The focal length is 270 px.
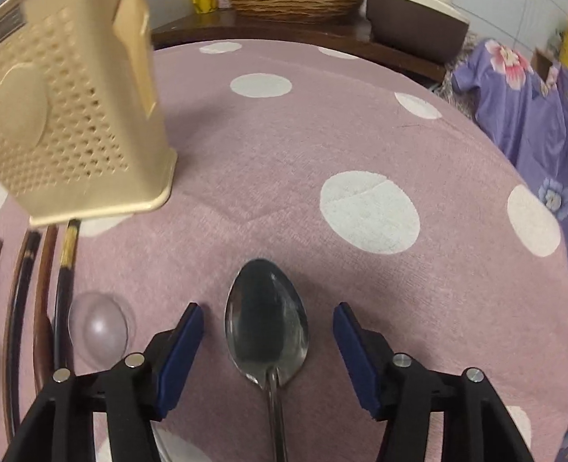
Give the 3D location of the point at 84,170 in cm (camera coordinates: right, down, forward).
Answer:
(-11.5, -3.6, 12.0)

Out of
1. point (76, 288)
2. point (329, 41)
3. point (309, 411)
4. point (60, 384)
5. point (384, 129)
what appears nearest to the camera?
point (60, 384)

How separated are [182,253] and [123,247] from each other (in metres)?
0.040

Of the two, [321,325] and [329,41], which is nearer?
[321,325]

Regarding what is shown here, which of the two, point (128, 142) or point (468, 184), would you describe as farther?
point (468, 184)

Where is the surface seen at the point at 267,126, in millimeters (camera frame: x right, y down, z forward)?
(-13, -88, 213)

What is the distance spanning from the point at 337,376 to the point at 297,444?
0.037m

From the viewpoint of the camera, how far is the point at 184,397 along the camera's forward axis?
0.096m

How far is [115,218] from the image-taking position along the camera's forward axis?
15.0 centimetres

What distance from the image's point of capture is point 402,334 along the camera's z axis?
11.9 centimetres

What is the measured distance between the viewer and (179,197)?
16.3 cm

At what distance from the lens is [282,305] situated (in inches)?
4.42

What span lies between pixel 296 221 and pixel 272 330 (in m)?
0.068

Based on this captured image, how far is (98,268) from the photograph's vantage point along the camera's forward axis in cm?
12.9

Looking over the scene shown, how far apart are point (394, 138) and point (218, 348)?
0.214 meters

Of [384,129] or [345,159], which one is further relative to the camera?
[384,129]

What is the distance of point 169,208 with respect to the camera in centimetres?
15.7

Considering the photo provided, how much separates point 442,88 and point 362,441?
635 mm

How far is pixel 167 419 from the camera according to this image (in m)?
0.089

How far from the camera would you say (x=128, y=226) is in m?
0.148

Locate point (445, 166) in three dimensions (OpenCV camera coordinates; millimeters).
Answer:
(142, -57, 199)

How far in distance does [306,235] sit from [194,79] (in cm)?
25.5

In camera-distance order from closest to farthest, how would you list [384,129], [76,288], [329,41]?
[76,288], [384,129], [329,41]
